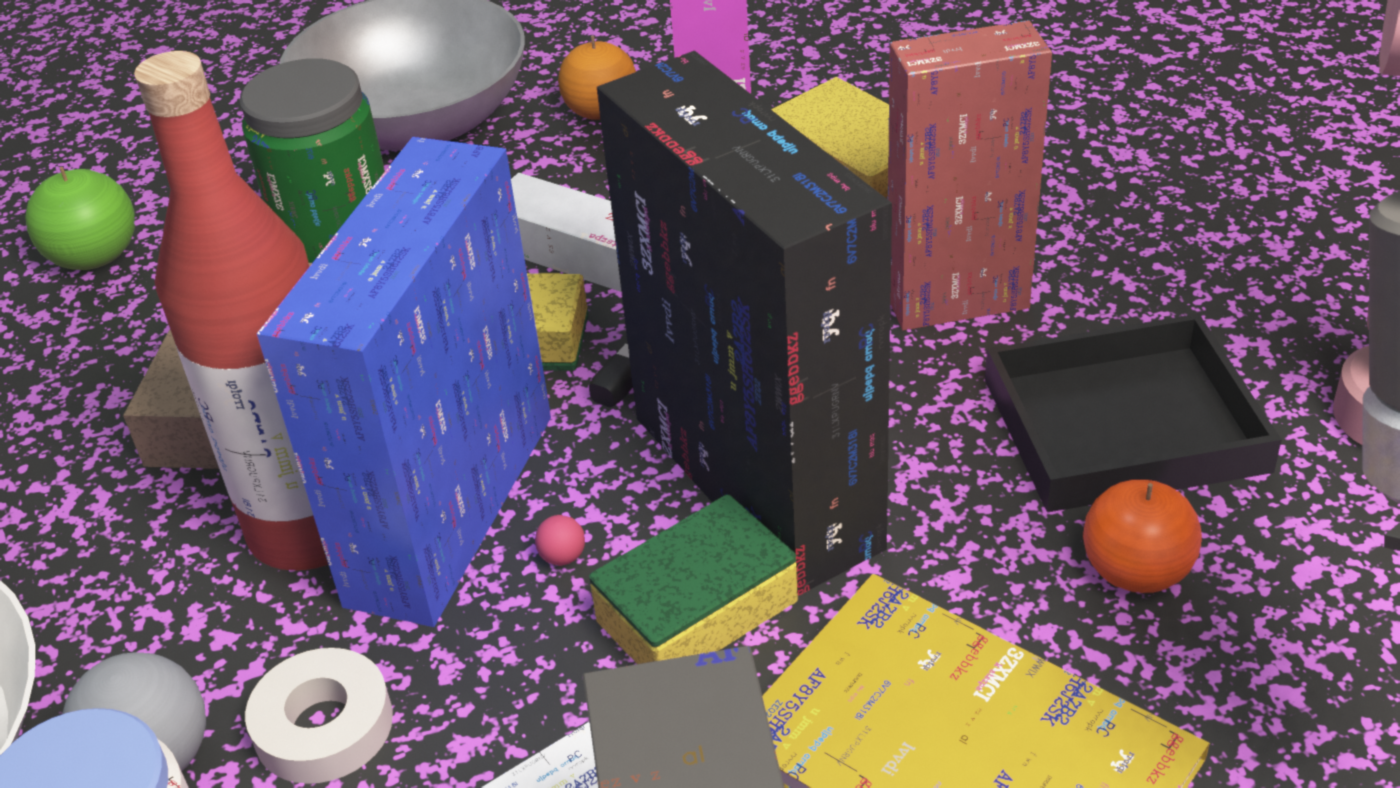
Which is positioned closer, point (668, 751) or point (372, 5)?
point (668, 751)

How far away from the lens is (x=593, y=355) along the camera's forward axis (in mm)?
1060

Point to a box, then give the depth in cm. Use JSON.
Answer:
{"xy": [965, 171], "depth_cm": 98.5}

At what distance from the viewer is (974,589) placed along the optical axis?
89.2 centimetres

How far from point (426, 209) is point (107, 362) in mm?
352

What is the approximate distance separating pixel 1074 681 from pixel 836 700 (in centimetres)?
11.9

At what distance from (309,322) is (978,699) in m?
0.374

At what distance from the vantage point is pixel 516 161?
4.049 feet

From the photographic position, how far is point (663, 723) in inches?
24.47

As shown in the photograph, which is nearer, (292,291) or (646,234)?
(292,291)

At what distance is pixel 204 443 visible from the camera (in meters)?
0.988

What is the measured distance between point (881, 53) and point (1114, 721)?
2.200 ft

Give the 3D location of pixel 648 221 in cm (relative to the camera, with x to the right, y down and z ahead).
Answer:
(-2.7, -9.0, 86.7)

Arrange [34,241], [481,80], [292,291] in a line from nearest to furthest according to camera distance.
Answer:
[292,291], [34,241], [481,80]

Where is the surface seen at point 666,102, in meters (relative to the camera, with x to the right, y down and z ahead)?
(-0.017, -0.148, 0.839)

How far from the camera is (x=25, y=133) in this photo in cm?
131.0

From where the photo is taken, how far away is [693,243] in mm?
827

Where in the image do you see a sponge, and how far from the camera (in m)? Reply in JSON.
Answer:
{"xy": [695, 585], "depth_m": 0.857}

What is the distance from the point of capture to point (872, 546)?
2.978 feet
